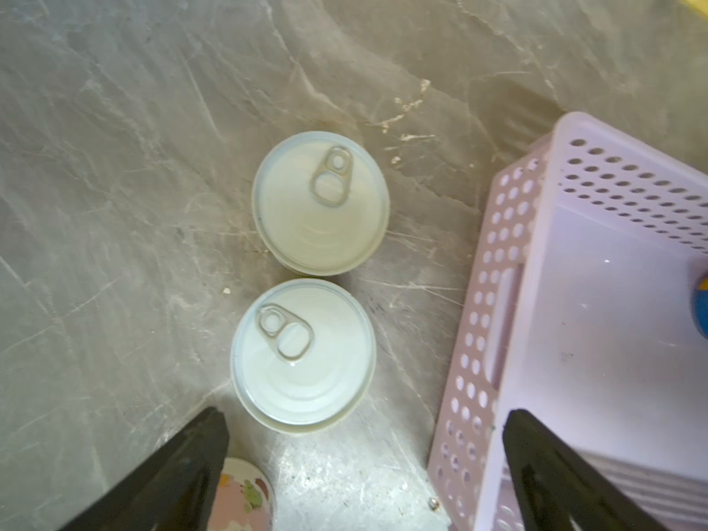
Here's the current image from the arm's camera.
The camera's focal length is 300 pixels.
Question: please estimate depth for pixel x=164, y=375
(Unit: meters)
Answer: 0.200 meters from the camera.

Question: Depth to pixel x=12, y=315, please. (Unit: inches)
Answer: Its depth is about 7.3 inches.

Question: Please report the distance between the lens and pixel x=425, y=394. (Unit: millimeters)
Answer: Pixel x=425, y=394 sits about 234 millimeters away.

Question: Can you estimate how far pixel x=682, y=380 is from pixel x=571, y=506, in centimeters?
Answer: Approximately 34.8 centimeters.

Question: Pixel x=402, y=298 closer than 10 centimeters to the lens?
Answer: No.

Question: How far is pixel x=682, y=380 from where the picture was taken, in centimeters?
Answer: I'd say 28.2 centimeters.

